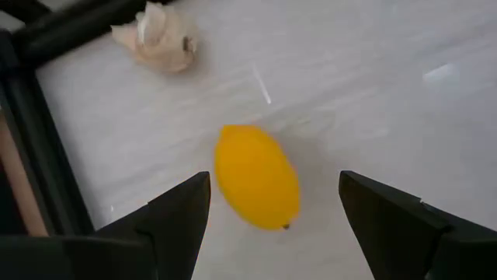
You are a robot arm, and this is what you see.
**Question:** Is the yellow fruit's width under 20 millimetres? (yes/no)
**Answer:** No

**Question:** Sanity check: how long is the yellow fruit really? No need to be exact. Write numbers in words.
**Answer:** Seventy millimetres

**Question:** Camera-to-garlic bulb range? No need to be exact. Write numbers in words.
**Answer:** One hundred forty-nine millimetres

